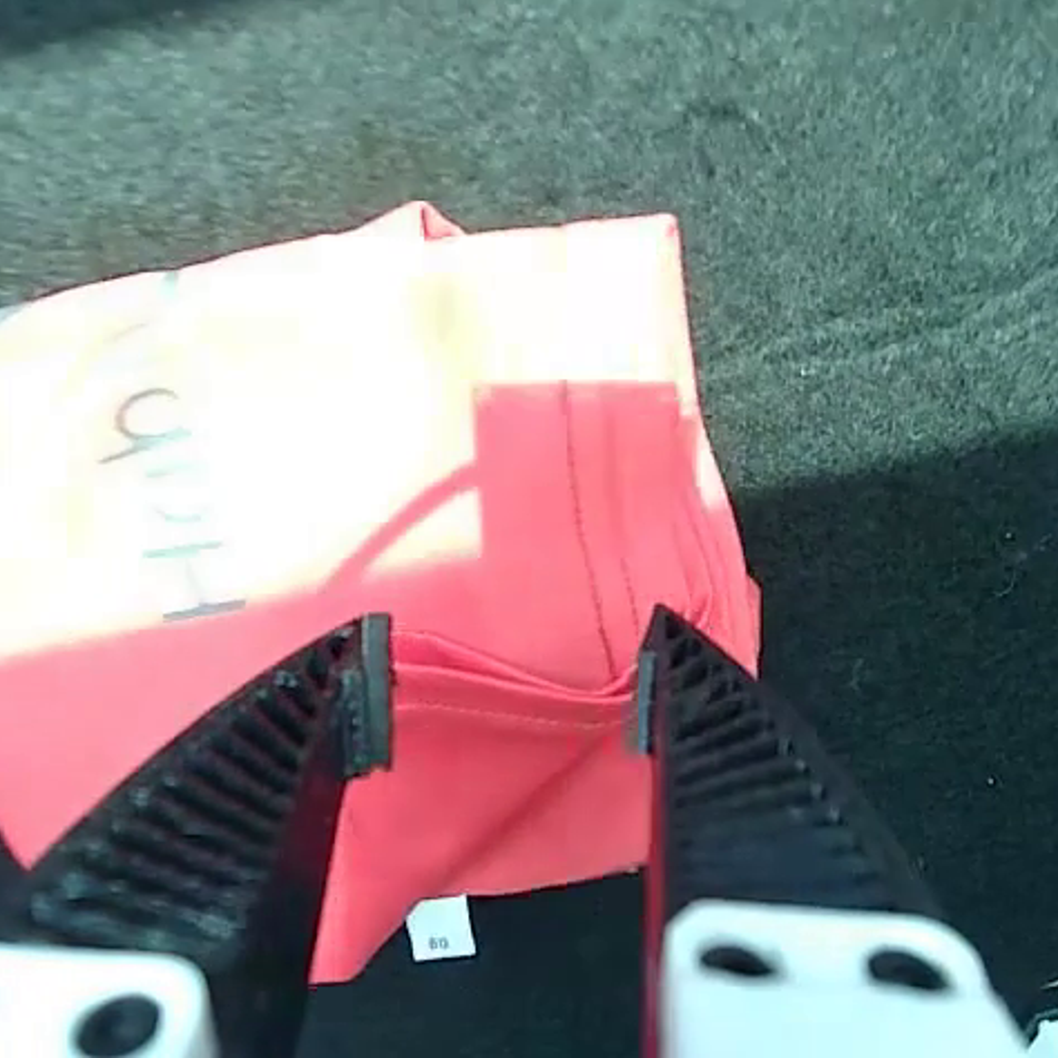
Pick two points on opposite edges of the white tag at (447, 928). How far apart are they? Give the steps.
True span ≈ 1.5 cm
Endpoints: (408, 935), (470, 924)
Span in the image = √((470 − 408)² + (935 − 924)²) = 63 px
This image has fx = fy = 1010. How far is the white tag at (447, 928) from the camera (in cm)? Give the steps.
Depth = focal length × true span / span in the image = 1010 × 1.5 / 63 = 24.0 cm
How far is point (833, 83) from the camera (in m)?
0.203
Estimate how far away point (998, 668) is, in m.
0.229
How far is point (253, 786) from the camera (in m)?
0.100
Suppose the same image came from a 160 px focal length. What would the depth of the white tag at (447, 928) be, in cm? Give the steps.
Depth = focal length × true span / span in the image = 160 × 1.5 / 63 = 3.8 cm
